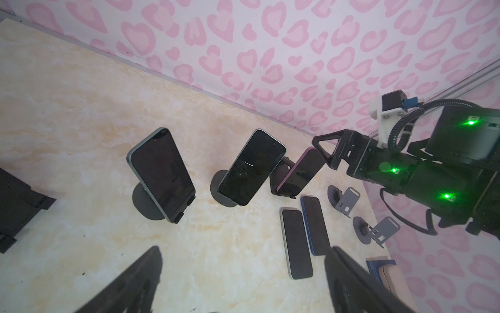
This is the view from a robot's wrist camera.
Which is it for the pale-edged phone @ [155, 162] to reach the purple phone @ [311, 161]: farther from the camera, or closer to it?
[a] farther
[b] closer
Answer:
[a] farther
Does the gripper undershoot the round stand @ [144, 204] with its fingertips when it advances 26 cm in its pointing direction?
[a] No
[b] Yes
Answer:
[a] No
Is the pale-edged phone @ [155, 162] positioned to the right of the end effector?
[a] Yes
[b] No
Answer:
[b] No
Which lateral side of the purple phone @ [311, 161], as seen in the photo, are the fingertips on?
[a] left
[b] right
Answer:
[a] left
